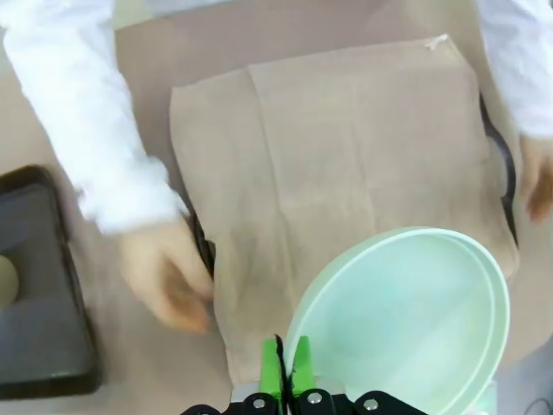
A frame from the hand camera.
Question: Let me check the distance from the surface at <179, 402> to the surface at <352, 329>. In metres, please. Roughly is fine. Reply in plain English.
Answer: The real-world distance between the surface at <179, 402> and the surface at <352, 329> is approximately 0.33m.

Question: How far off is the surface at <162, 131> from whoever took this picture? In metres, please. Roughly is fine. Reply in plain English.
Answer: The surface at <162, 131> sits 0.40m from the camera.

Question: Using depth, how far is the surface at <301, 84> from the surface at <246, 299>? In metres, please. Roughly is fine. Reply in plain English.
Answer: The 3D distance between the surface at <301, 84> and the surface at <246, 299> comes to 0.26m.

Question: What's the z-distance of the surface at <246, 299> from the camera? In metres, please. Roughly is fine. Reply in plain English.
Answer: The scene depth at the surface at <246, 299> is 0.39m.

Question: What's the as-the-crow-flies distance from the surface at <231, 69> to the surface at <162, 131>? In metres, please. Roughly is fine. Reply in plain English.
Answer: The surface at <231, 69> and the surface at <162, 131> are 0.11m apart.

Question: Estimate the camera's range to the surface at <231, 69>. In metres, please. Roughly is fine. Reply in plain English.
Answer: The camera sees the surface at <231, 69> at a depth of 0.43m.

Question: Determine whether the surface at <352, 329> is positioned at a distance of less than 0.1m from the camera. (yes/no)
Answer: no

